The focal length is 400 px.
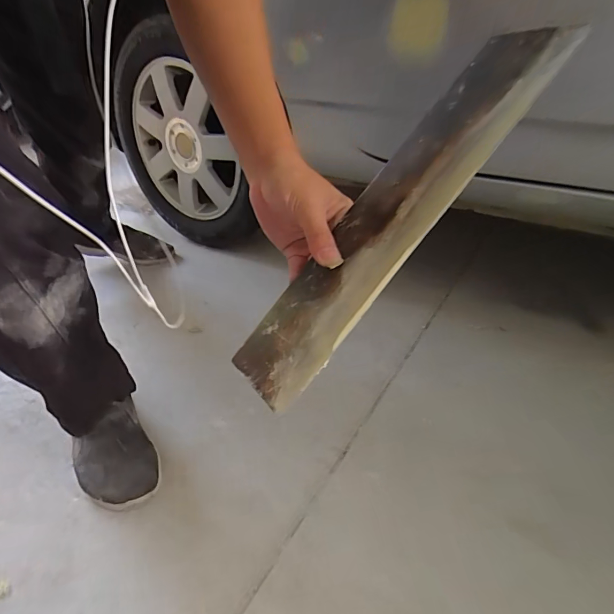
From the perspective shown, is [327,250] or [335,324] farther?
[327,250]

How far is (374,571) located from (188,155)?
3.344ft

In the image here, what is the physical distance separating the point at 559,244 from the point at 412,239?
985 mm

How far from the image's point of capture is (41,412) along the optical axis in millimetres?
698

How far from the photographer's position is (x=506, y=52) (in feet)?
1.11

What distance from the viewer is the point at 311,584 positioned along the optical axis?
0.47 metres

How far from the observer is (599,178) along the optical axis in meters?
0.65

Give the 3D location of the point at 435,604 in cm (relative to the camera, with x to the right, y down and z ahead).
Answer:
(15.0, 34.7, 47.3)

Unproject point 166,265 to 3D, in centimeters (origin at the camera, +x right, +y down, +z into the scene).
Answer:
(-38.8, -11.4, 111.8)

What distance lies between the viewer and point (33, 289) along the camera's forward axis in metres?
0.36

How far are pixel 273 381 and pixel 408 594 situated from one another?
1.185 ft

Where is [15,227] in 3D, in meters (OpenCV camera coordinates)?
(-0.229, -0.062, 0.318)

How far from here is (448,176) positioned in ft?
0.99

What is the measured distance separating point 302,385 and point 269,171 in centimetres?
19.0

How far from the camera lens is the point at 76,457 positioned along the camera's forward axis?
0.57 meters

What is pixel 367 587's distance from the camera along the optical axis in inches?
18.68

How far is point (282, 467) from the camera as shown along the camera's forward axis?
2.019 ft

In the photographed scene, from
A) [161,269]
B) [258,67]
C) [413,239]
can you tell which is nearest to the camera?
[413,239]

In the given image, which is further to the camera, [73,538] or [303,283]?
[73,538]

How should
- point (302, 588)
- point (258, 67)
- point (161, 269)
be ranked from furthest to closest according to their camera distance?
point (161, 269), point (302, 588), point (258, 67)

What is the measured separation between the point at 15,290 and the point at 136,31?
93.7 cm

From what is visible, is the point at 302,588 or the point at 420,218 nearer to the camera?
the point at 420,218

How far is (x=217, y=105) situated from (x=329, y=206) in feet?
0.53
